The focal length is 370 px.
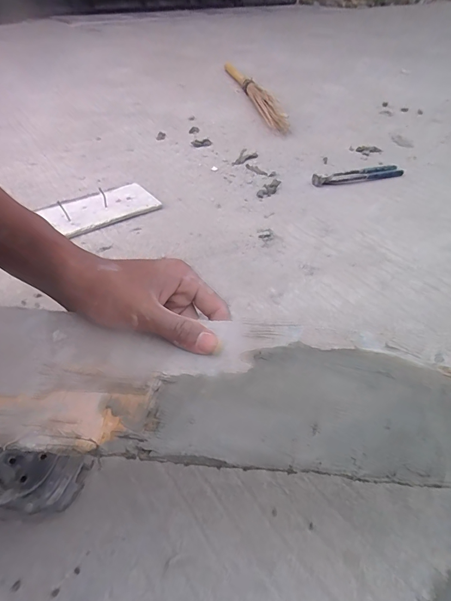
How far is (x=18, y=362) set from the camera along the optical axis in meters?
0.267

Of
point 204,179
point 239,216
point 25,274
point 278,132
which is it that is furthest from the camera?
point 278,132

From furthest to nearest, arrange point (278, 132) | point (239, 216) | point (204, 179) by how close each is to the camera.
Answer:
point (278, 132), point (204, 179), point (239, 216)

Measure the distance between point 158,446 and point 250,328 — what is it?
0.364 ft

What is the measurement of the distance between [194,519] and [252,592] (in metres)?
0.071

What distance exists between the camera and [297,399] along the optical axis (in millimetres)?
267

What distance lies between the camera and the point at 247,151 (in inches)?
37.05

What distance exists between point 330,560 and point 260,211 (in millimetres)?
575

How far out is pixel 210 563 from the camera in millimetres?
303

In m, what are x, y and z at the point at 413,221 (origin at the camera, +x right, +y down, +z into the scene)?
(0.373, -0.156, 0.714)

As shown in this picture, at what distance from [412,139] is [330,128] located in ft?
0.771

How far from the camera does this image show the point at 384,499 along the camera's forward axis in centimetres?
33.1

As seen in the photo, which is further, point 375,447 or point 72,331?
point 72,331

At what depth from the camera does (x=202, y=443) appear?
0.807 ft

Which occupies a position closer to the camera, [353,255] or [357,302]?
[357,302]

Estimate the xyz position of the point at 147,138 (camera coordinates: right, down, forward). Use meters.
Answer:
(-0.213, -0.447, 1.002)

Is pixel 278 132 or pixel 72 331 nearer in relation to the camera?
pixel 72 331

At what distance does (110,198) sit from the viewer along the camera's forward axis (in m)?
0.734

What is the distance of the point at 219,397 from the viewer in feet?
0.865

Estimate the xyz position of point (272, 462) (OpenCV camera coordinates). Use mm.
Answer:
(31, 107, 242)

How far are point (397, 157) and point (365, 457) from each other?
912 millimetres

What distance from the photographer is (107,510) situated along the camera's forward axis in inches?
13.03

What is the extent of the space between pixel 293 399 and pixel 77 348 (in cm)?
16.5
